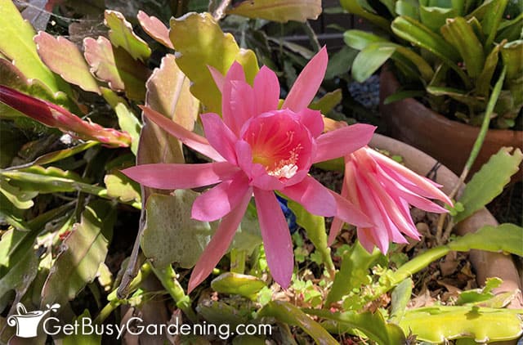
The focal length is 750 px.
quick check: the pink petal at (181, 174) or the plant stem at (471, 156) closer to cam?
The pink petal
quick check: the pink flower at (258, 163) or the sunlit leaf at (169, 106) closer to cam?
The pink flower
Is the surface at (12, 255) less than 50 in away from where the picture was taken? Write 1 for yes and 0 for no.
1
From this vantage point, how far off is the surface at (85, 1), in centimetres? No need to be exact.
About 67 cm
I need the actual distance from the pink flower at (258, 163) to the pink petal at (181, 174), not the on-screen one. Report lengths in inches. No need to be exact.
About 2 in
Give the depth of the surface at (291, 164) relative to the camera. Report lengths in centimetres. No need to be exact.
About 48 cm
